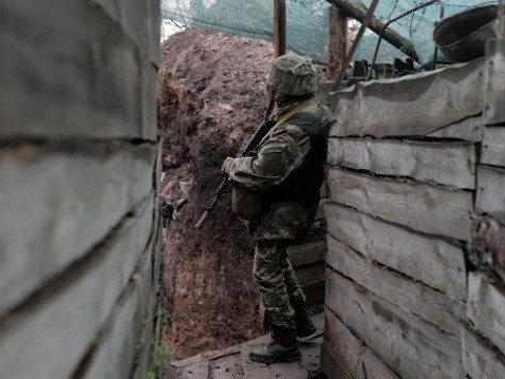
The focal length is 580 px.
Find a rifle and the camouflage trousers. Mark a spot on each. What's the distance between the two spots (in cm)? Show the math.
Rifle: at (244, 153), depth ≈ 335.4 cm
Camouflage trousers: at (276, 281), depth ≈ 329.4 cm
Difference in the image plane ≈ 75.3 cm
Depth difference = 335.4 − 329.4 = 6.0 cm
Total distance = √(difference in the image plane² + depth difference²) = √(75.3² + 6.0²) = 75.5 cm
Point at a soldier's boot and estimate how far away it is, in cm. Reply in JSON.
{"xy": [278, 347], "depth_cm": 333.4}
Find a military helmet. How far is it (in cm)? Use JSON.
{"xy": [294, 75], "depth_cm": 316.1}
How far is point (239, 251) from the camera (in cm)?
447.5
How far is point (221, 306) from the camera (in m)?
4.407
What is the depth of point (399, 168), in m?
2.205
